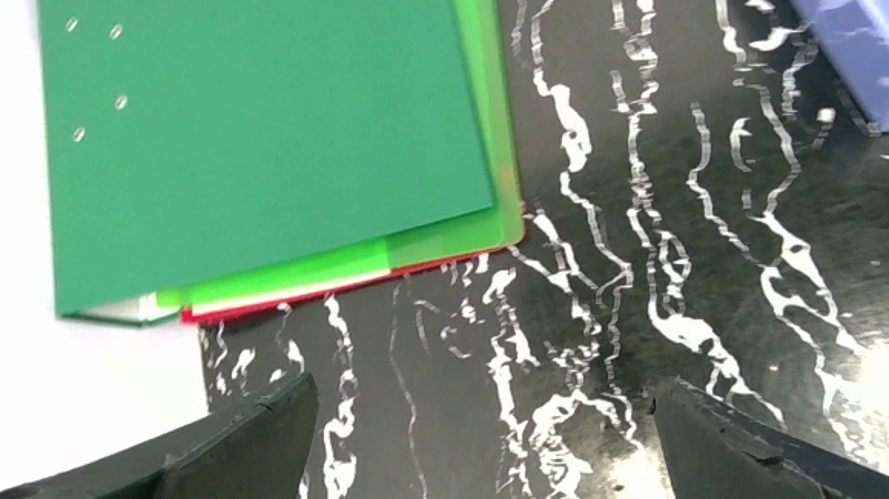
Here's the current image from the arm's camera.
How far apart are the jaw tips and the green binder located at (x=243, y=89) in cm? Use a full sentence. Measured from the fingertips, the green binder located at (x=243, y=89) is 31.6 centimeters away.
